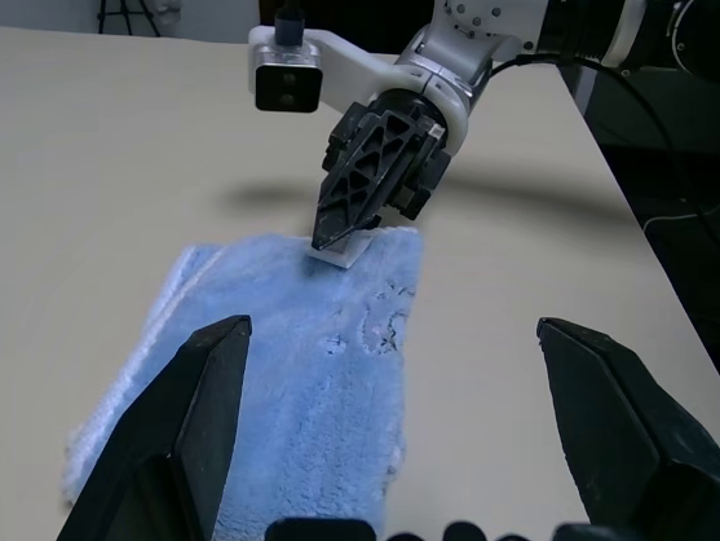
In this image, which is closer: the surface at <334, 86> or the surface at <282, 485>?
The surface at <282, 485>.

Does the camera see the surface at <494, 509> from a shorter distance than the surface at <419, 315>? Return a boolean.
True

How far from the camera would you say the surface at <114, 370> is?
9 in.

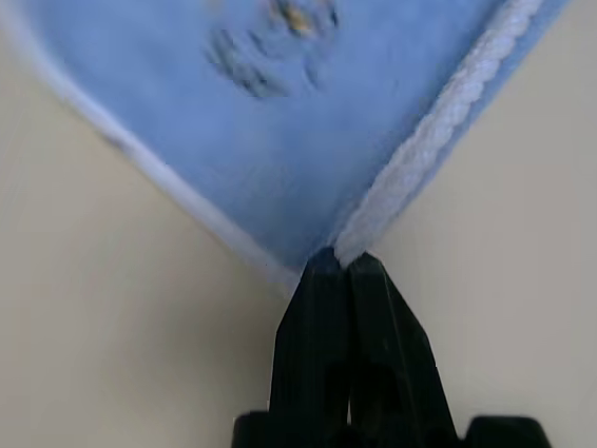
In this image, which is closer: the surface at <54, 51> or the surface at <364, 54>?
The surface at <364, 54>.

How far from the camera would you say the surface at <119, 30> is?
7 in.

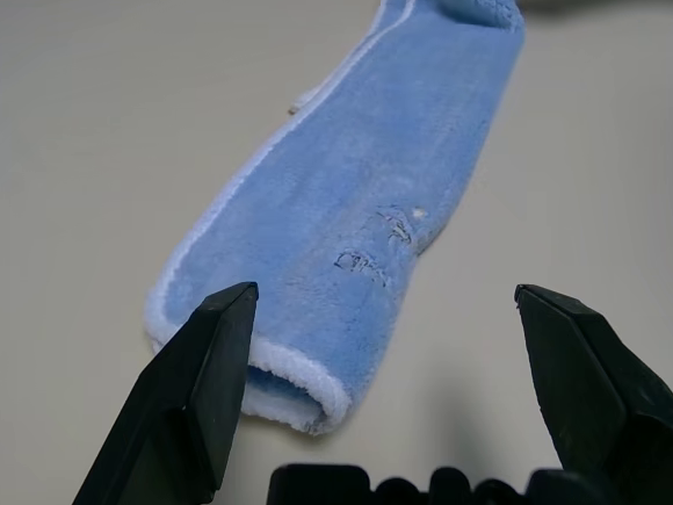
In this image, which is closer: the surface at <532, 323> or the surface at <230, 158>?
The surface at <532, 323>.

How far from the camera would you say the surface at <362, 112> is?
9 in.

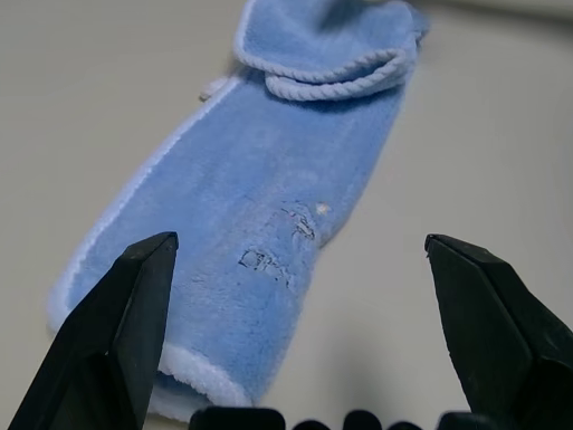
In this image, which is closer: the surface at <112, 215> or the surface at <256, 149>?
The surface at <112, 215>.

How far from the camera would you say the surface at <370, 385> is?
6 in.

